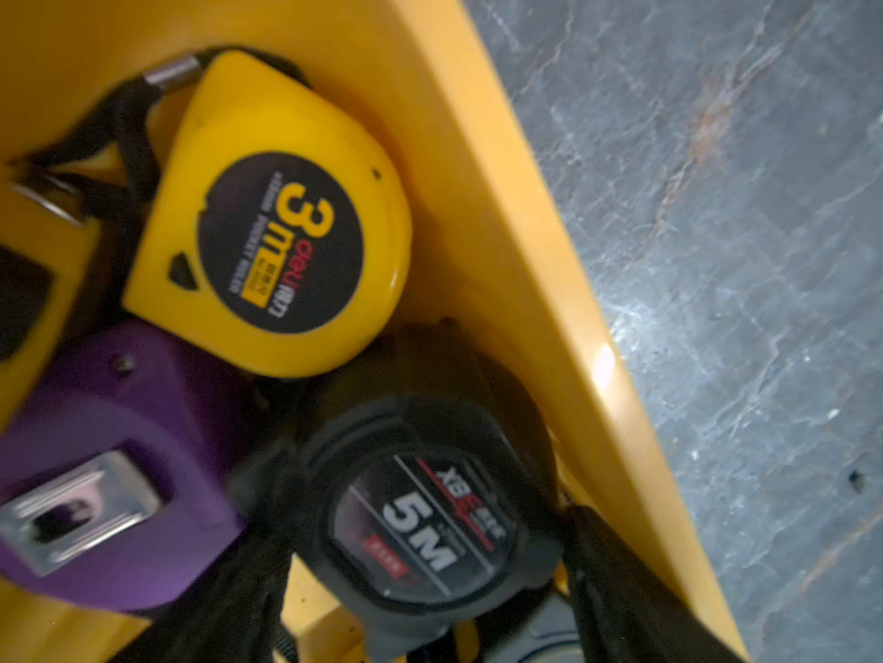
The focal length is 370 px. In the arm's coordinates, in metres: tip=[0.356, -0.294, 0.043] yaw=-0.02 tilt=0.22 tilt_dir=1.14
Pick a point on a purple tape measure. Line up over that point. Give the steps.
Purple tape measure: pixel (90, 507)
Spot straight below the gripper: (418, 533)
Gap right in the image ≈ -0.073 m
Gap up in the image ≈ 0.017 m
Image right, in the arm's axes = (cos(yaw), sin(yaw)) = (cos(-0.02), sin(-0.02)) = (1.000, -0.020)
Image up, in the arm's axes = (-sin(yaw), cos(yaw)) = (0.020, 1.000)
Move = gap right × image right + gap up × image up = -0.073 × (1.000, -0.020) + 0.017 × (0.020, 1.000) = (-0.073, 0.018) m
New position = tip + move = (0.356, -0.294) + (-0.073, 0.018) = (0.283, -0.276) m
Length of the move = √((-0.073)² + 0.018²) = 0.075 m
Lined up before the move (within 0.02 m)? 0.075 ≥ 0.02, so no
